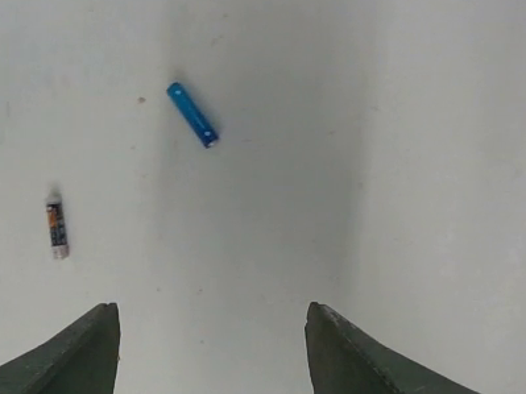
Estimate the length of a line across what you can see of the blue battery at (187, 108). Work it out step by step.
Physical size ≈ 4.4 cm
Edge pixels: (171, 84), (213, 144)
Apparent size = sqrt((213 - 171)^2 + (144 - 84)^2) = 73 px
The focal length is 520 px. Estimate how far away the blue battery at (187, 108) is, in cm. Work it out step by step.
Distance = focal length * physical size / apparent size = 520 * 4.4 / 73 = 31.3 cm
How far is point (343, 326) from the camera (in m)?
0.124
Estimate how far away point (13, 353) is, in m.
0.386
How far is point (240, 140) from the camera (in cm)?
30.6
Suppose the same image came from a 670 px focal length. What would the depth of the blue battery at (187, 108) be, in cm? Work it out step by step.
Distance = focal length * physical size / apparent size = 670 * 4.4 / 73 = 40.4 cm
